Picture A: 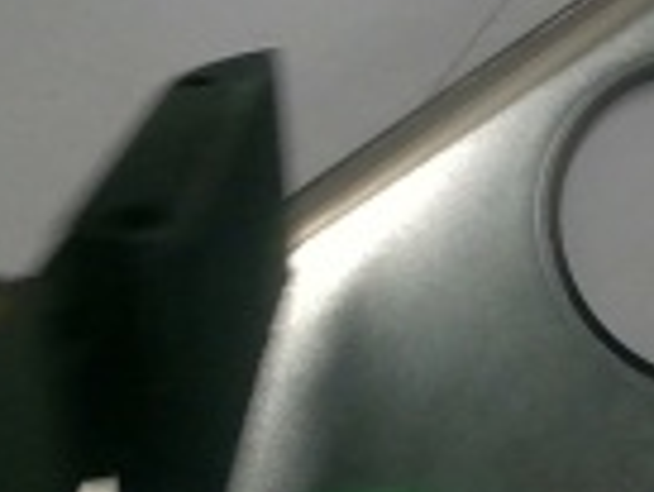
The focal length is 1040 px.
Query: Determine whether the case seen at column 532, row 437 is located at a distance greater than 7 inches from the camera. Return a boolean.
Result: False
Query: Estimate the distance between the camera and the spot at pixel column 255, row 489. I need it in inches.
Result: 5.9
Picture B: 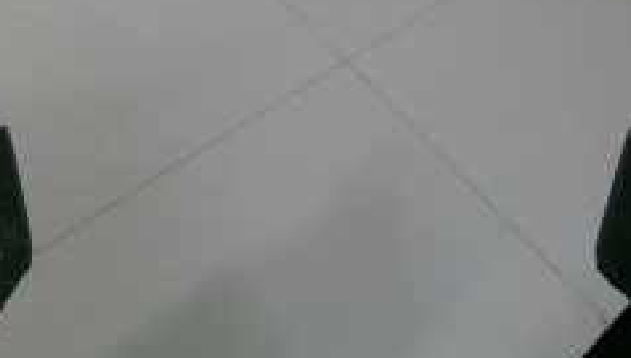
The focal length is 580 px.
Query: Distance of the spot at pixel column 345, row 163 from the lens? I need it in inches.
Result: 6.7
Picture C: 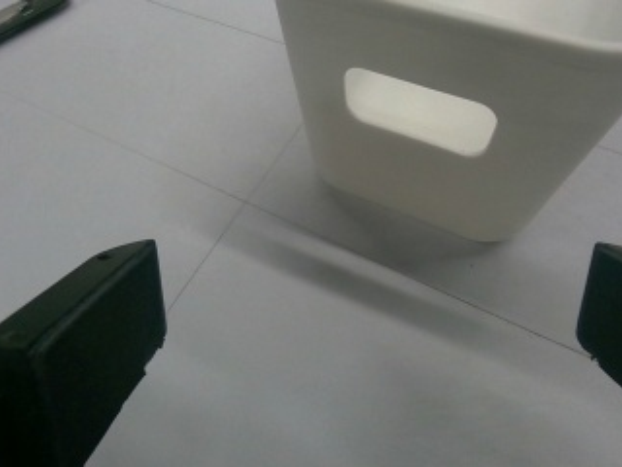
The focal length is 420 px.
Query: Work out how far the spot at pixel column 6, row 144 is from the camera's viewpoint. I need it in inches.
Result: 8.2
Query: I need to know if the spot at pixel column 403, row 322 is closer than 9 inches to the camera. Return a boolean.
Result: True
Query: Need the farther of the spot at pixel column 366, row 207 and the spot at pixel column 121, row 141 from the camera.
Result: spot at pixel column 121, row 141
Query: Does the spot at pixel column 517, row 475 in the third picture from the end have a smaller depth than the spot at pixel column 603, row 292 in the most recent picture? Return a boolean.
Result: False
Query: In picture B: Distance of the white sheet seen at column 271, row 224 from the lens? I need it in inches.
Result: 6.1
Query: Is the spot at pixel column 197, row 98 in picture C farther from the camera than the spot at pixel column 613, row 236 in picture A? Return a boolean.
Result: True
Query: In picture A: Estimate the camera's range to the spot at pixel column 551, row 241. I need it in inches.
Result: 6.1
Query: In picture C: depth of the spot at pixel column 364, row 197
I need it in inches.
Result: 6.6
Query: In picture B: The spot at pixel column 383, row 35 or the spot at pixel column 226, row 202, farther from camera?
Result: spot at pixel column 383, row 35
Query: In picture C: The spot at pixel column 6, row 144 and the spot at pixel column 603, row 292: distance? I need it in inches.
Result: 9.7
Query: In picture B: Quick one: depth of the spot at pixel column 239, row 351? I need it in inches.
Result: 5.4
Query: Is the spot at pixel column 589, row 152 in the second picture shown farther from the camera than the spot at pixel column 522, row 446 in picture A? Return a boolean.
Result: True
